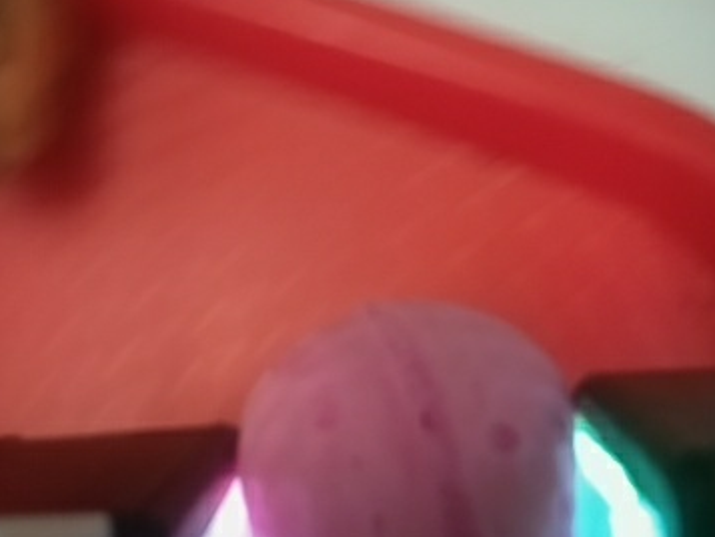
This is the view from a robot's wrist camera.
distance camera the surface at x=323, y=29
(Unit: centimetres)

11.5 cm, roughly.

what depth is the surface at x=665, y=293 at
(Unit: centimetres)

Estimated at 12.4 cm.

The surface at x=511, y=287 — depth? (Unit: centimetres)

Maybe 12.5 cm.

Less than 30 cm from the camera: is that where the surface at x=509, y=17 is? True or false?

True.

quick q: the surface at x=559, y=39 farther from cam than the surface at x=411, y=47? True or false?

True.

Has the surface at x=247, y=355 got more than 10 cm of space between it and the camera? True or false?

True.

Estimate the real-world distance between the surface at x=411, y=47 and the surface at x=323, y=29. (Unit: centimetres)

Approximately 1.6 cm.

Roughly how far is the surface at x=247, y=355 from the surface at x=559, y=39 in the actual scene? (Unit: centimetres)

I'd say 9.2 cm.

